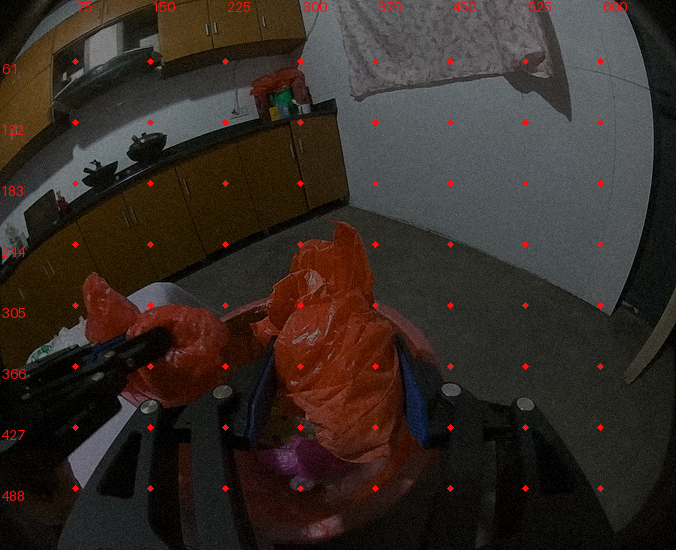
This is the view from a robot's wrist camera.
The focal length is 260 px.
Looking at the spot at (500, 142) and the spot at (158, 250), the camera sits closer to the spot at (500, 142).
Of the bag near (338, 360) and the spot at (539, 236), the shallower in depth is the bag near (338, 360).
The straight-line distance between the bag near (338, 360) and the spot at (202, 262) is 72 inches.
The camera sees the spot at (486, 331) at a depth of 31 inches.
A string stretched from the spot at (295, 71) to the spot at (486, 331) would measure 88 inches.
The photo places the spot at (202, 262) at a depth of 65 inches.
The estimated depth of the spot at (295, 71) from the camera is 65 inches.
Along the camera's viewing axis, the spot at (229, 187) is 58 inches out.
